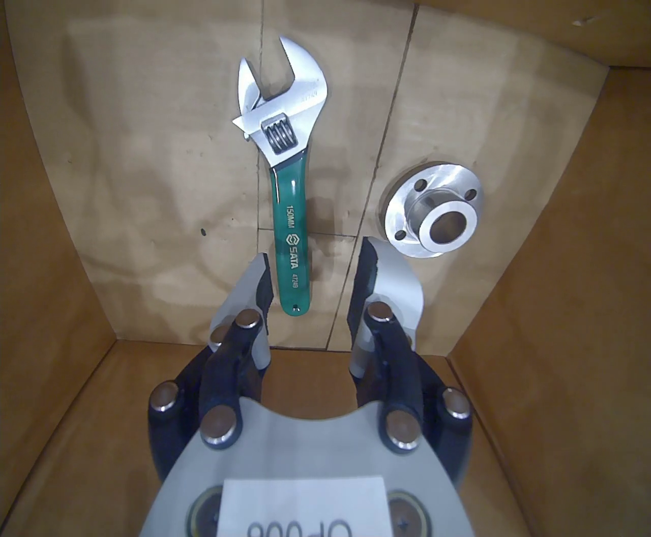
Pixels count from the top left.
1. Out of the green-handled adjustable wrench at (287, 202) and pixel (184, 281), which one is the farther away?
Pixel (184, 281)
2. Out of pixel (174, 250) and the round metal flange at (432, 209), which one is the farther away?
Pixel (174, 250)
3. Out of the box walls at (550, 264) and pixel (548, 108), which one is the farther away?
The box walls at (550, 264)
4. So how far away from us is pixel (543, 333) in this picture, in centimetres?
14.0 centimetres
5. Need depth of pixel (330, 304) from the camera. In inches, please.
7.3 inches
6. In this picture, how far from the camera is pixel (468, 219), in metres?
0.128 metres
